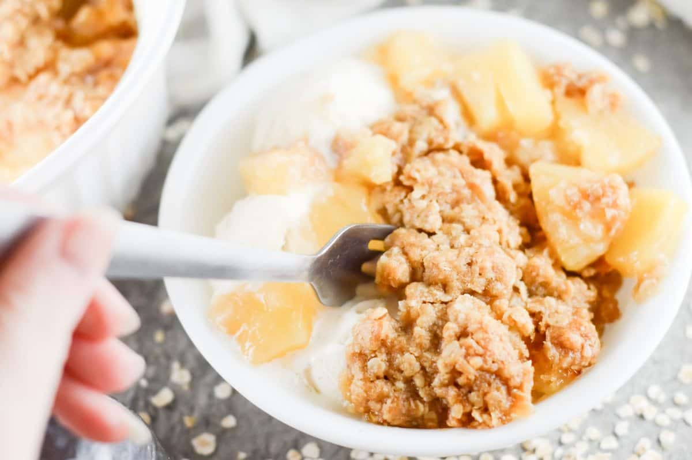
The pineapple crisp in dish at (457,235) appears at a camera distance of 31 centimeters.
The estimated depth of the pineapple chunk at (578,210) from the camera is 31 centimeters.
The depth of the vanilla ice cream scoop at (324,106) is 34 centimeters.
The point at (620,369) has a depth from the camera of 30 centimeters.
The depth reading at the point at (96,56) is 35 centimeters.
